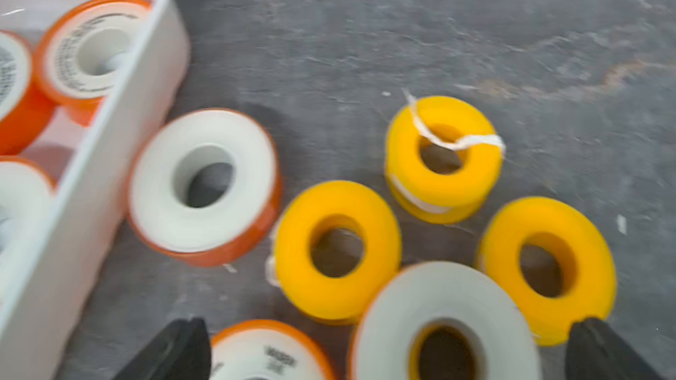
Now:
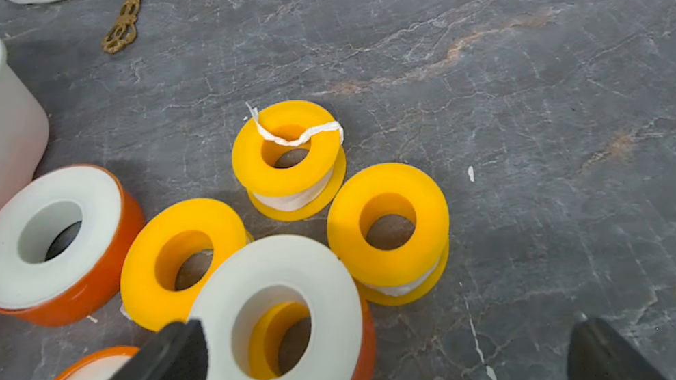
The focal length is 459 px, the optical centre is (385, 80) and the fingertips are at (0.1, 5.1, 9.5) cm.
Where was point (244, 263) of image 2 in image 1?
[419, 283]
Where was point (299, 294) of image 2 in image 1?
[475, 334]
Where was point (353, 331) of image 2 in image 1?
out of view
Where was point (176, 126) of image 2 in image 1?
[314, 83]
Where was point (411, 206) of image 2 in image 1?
[573, 254]
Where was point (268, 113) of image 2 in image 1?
[425, 104]
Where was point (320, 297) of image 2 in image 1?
[499, 346]
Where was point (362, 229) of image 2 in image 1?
[518, 262]
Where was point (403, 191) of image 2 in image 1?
[567, 236]
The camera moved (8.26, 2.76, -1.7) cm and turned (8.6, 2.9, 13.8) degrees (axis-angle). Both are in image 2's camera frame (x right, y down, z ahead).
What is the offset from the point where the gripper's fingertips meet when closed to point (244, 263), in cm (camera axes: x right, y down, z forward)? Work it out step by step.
Match in image 1: (419, 283)
Lens distortion: small
Without the rotation = (419, 283) rotated by (-8.6, -2.9, -13.8) degrees = (457, 357)
Parallax in x = 457 − 244 = 213 px
Pixels from centre = 457 − 385 = 72 px
Depth = (focal length × move right − pixels from centre × move ahead) ÷ parallax = (459 × 8.26 − 72 × (-1.7)) ÷ 213 = (3791.34 − (-122.4)) ÷ 213 = 3913.74 ÷ 213 = 18.4 cm
Right of the camera ≈ -5.7 cm
Down from the camera ≈ 6.8 cm
From the fingertips = (right, down, depth) − fingertips = (-5.7, 6.8, 18.4) − (0.1, 5.1, 9.5) = (-5.8, 1.7, 8.9) cm
Is that point where the fingertips would close? no
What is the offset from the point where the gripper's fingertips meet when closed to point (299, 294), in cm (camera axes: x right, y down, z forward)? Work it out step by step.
Match in image 1: (475, 334)
Lens distortion: small
Without the rotation = (475, 334) rotated by (-8.6, -2.9, -13.8) degrees = (530, 398)
Parallax in x = 530 − 299 = 231 px
Pixels from centre = 530 − 385 = 145 px
Depth = (focal length × move right − pixels from centre × move ahead) ÷ parallax = (459 × 8.26 − 145 × (-1.7)) ÷ 231 = (3791.34 − (-246.5)) ÷ 231 = 4037.84 ÷ 231 = 17.5 cm
Right of the camera ≈ -3.3 cm
Down from the camera ≈ 7.6 cm
From the fingertips = (right, down, depth) − fingertips = (-3.3, 7.6, 17.5) − (0.1, 5.1, 9.5) = (-3.4, 2.5, 8.0) cm
Is that point where the fingertips would close? no
